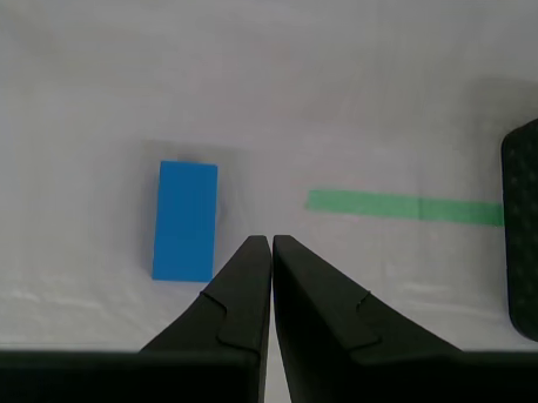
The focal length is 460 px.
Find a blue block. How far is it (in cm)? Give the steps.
Pixel: (187, 192)
Edge pixels: (181, 280), (190, 163)
Size in the image = √((190 − 181)² + (280 − 163)²) = 117 px
Real size ≈ 8.0 cm
Depth = focal length × real size ÷ size in the image = 460 × 8.0 ÷ 117 = 31.5 cm
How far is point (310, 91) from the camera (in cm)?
37.4
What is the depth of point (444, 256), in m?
0.357
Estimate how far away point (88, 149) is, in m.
0.345
